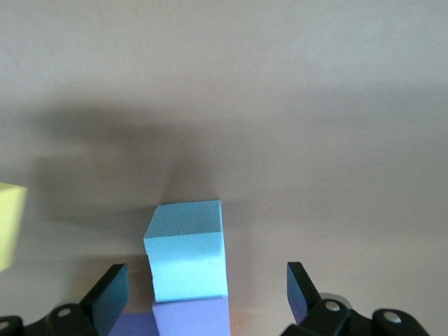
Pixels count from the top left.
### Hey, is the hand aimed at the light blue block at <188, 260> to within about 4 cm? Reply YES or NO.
YES

